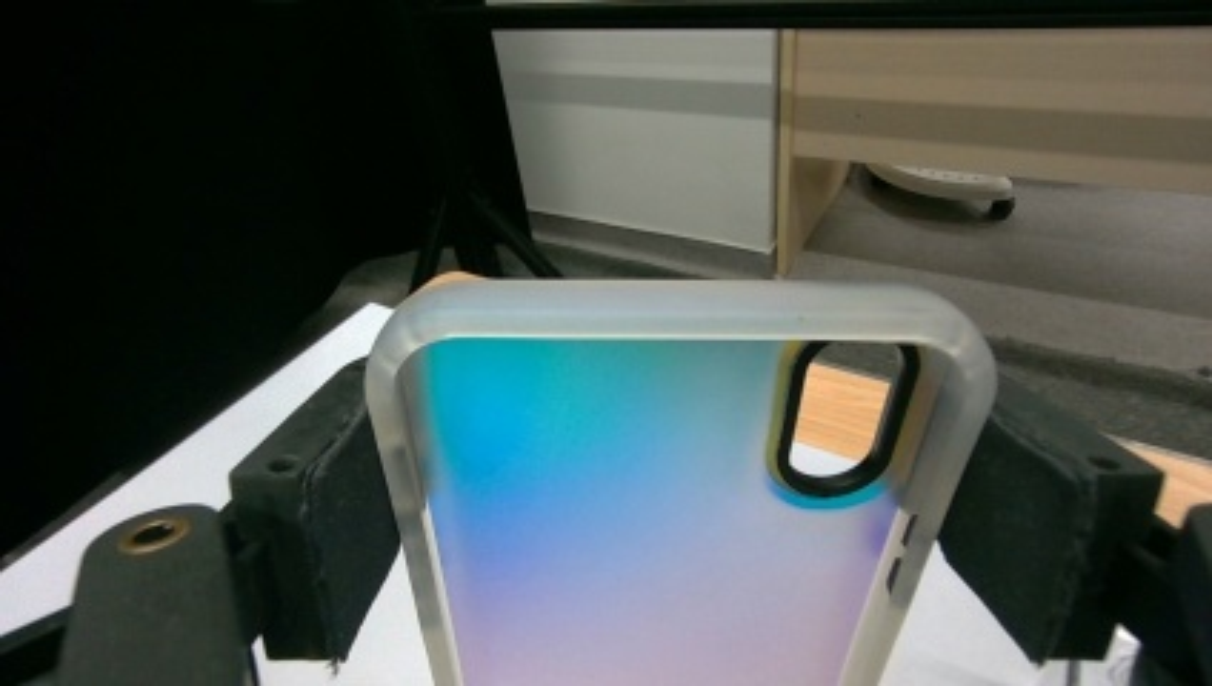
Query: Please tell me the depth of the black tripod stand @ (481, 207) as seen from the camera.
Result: Somewhere near 159.4 cm.
